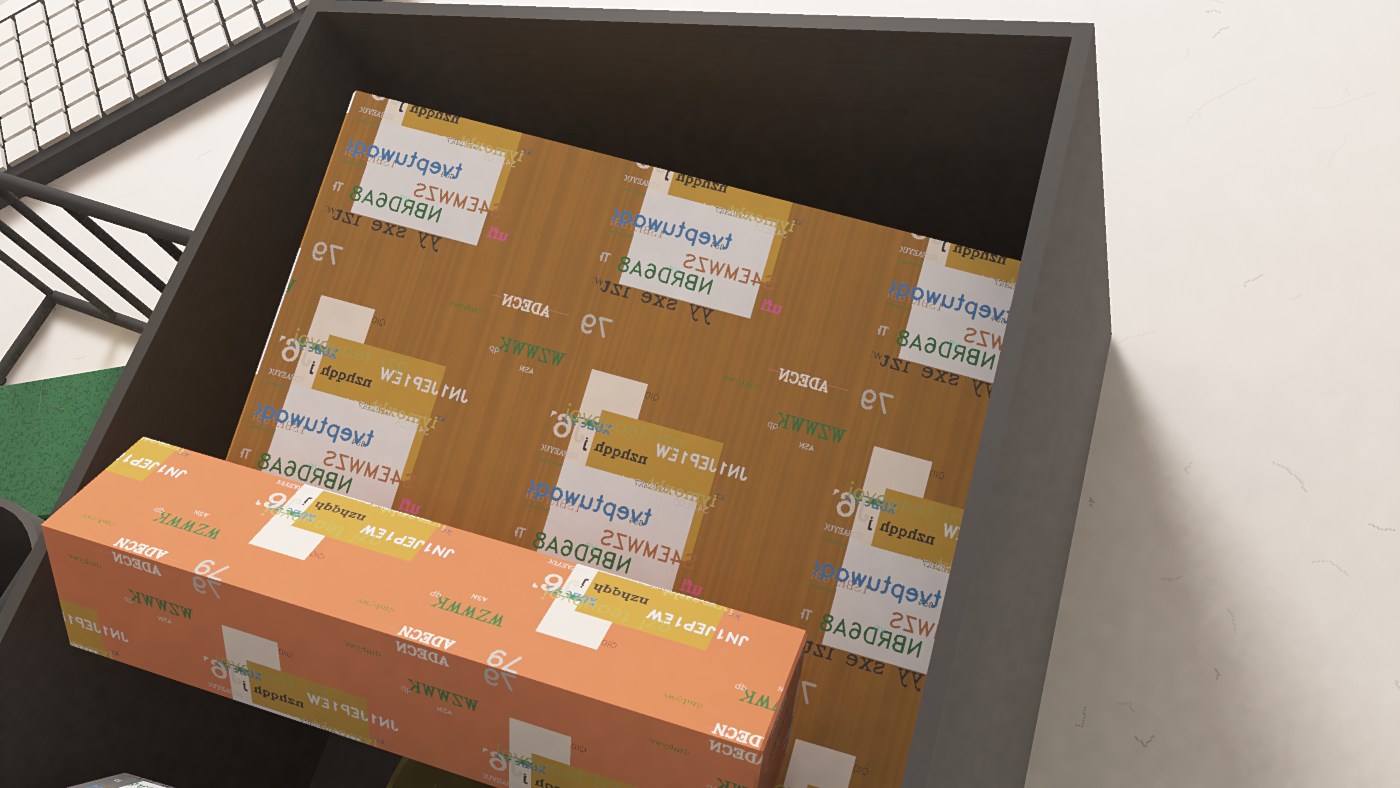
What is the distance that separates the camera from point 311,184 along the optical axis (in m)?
0.477

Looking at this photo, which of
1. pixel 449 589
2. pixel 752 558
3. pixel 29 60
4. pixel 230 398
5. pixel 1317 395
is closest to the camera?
pixel 449 589

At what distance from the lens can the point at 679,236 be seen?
388 mm

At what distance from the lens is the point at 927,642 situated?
0.364 m

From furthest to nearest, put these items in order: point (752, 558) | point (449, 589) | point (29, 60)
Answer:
point (29, 60), point (752, 558), point (449, 589)

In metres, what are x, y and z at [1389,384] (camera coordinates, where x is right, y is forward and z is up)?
(0.238, 0.480, 0.003)

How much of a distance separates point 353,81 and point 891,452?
24.5 centimetres

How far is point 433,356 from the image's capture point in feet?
1.264

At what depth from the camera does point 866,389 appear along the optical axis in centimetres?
37.7

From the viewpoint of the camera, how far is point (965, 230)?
474 millimetres

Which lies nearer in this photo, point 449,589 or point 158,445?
point 449,589

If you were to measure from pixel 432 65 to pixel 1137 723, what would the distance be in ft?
1.058

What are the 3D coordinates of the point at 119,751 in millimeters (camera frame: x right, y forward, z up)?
(-179, 429, -110)

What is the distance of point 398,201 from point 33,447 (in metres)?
0.293

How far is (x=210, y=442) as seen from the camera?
1.469ft

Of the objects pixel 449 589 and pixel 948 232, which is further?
pixel 948 232

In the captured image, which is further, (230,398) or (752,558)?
(230,398)

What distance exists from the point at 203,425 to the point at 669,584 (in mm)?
173

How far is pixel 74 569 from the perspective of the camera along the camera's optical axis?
34.9 cm

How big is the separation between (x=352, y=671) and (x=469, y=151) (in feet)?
0.493

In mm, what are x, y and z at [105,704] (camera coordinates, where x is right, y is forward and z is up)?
(-180, 421, -94)

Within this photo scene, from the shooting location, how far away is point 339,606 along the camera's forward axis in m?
0.329

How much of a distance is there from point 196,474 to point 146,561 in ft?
0.108
